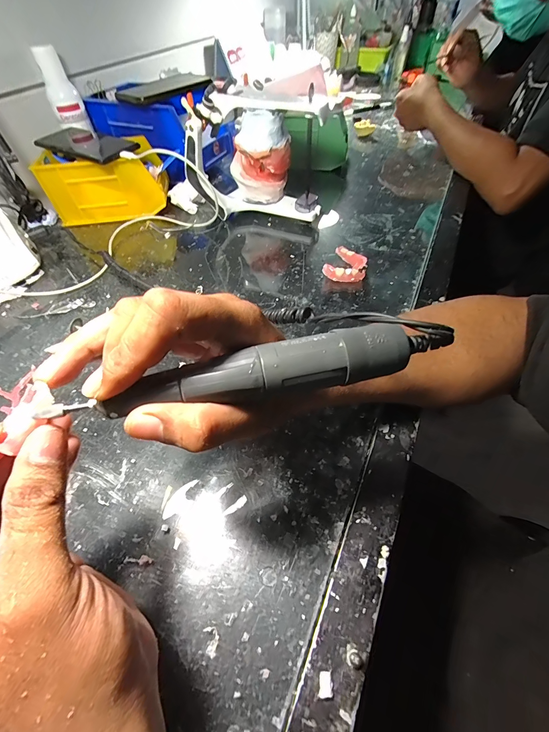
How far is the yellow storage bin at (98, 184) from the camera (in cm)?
50.5
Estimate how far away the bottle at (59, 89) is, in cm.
48.7
